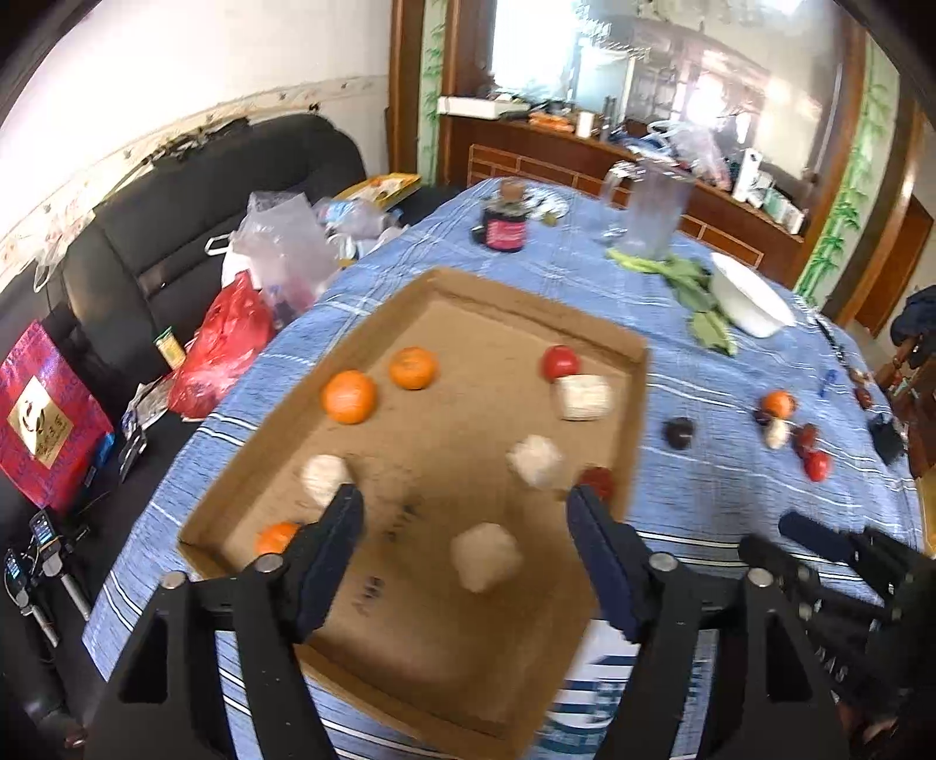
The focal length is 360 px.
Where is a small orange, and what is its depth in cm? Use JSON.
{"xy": [274, 539], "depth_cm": 15.5}
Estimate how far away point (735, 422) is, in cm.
26.7
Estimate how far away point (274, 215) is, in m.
0.575
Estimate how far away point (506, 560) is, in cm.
16.2
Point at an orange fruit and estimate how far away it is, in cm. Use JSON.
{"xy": [349, 397], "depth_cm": 22.0}
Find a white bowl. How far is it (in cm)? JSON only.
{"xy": [749, 301], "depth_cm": 32.3}
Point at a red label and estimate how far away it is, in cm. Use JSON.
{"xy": [505, 235], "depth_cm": 39.8}
